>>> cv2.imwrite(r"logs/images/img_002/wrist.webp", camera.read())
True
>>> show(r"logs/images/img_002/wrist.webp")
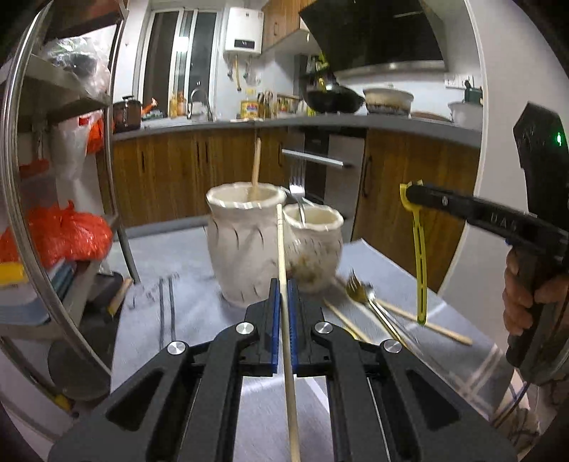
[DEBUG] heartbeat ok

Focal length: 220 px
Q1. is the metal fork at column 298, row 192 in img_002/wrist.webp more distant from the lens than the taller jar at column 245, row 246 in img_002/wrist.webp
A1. Yes

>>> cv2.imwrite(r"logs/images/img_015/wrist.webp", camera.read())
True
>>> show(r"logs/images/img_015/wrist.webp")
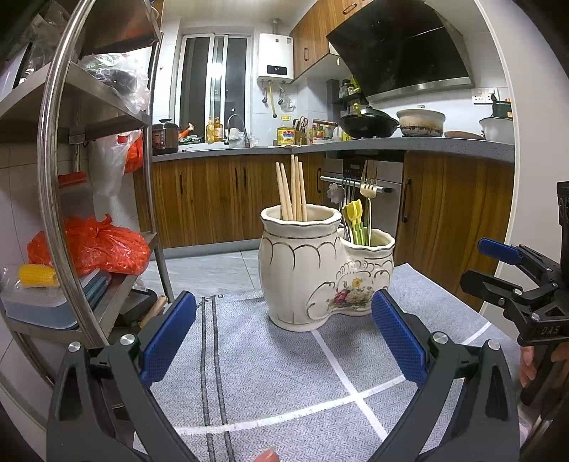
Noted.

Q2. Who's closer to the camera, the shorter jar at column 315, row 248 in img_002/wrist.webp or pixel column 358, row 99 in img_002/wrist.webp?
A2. shorter jar at column 315, row 248 in img_002/wrist.webp

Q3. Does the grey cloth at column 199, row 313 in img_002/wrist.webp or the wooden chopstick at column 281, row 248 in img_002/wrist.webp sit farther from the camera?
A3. grey cloth

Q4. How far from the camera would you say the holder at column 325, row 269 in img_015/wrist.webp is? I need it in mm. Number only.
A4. 208

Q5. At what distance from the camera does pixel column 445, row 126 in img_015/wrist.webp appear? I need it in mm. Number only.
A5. 852

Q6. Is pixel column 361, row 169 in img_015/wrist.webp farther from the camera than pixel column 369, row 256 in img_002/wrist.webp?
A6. Yes

